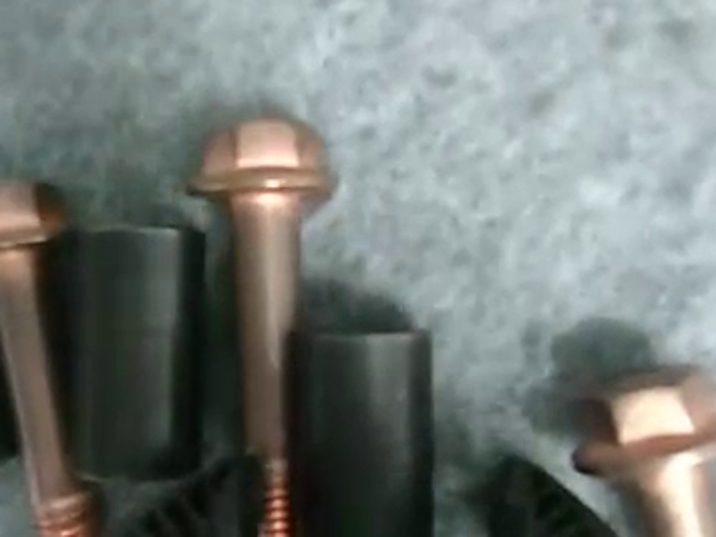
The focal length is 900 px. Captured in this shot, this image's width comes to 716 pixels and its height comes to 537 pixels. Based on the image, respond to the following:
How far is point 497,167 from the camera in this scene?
0.12m

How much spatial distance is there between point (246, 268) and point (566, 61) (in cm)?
5.1

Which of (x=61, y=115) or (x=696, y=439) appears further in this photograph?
(x=61, y=115)

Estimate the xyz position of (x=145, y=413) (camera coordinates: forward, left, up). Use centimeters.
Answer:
(11.9, 2.8, -1.9)

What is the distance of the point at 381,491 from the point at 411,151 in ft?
0.15

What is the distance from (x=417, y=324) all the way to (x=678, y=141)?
42mm

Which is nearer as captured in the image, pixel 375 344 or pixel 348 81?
pixel 375 344

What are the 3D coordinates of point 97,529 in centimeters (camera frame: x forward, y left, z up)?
(13.0, 3.8, -3.8)

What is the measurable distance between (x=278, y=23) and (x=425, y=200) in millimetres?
33

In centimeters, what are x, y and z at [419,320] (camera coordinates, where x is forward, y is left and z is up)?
(12.6, -0.9, -0.7)

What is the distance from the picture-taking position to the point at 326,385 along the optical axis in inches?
4.34

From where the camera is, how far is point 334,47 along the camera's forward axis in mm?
130

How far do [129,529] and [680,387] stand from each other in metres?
0.07

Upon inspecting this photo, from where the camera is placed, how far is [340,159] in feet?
0.42

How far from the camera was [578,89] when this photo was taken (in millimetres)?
123

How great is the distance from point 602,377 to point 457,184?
0.03 metres

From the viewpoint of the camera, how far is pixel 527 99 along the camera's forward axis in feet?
0.41

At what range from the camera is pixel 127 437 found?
11.9cm

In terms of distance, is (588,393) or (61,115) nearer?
(588,393)

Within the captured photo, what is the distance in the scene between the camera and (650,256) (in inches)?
4.74

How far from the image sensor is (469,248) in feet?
0.41
